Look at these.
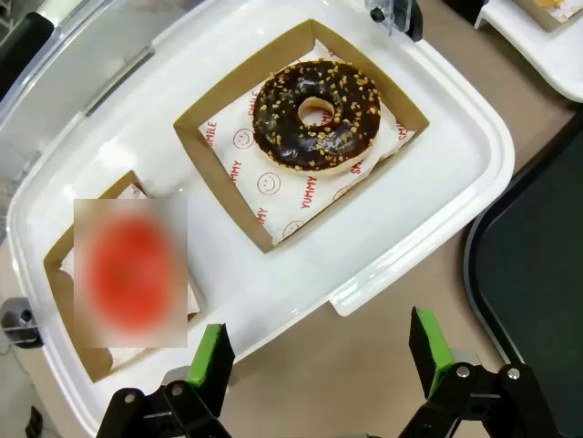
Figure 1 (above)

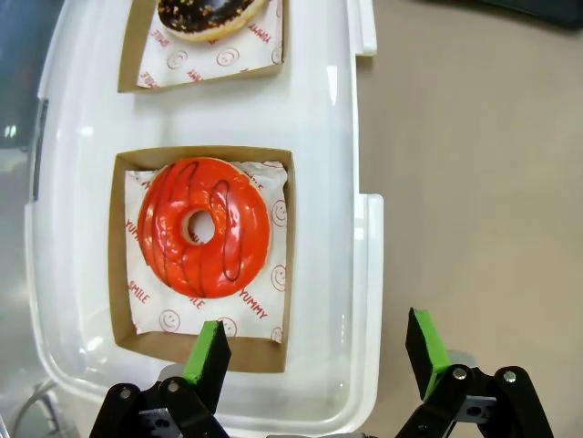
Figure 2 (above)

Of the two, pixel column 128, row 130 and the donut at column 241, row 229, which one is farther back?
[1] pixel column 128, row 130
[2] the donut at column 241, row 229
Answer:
[1]
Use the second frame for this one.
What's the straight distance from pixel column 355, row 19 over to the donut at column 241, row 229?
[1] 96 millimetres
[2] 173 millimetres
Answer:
[2]
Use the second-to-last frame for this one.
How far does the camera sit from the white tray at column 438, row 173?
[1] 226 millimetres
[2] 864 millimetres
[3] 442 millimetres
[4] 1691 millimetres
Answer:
[1]
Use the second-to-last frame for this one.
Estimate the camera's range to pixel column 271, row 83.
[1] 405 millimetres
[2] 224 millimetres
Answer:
[2]
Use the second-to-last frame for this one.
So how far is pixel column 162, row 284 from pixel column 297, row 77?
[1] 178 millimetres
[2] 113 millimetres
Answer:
[1]
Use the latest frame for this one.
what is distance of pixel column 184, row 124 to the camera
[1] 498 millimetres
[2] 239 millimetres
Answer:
[2]
